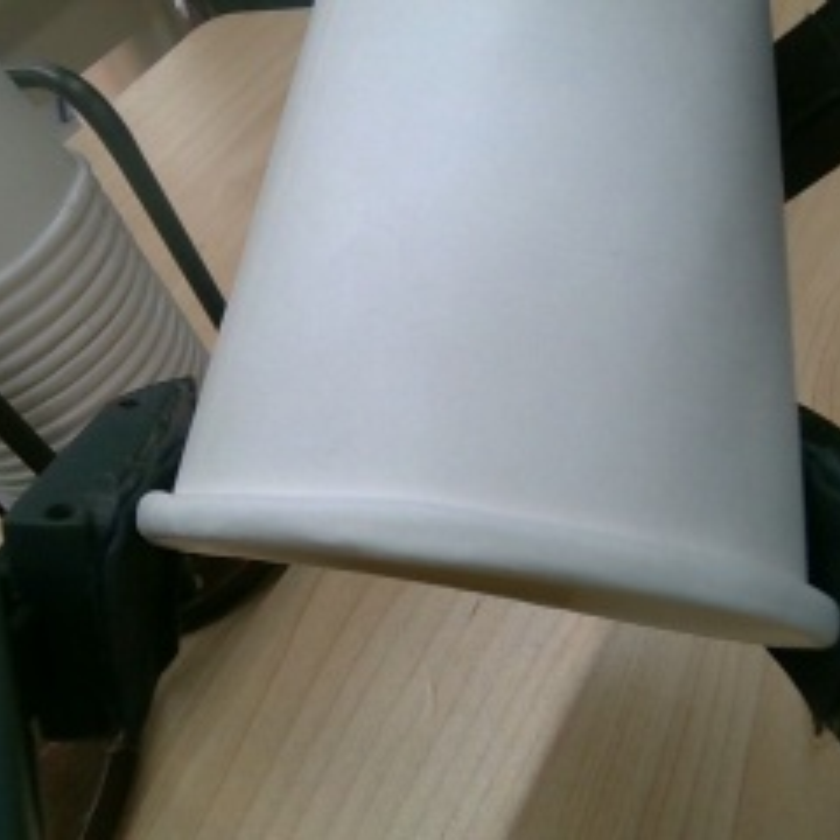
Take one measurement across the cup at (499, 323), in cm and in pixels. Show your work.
Actual size ≈ 5.6 cm
Opposite edges: (225, 323), (789, 323)
Apparent size = 789 - 225 = 564 px
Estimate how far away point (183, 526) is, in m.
0.070
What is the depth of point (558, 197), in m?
0.067
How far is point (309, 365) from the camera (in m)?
0.068
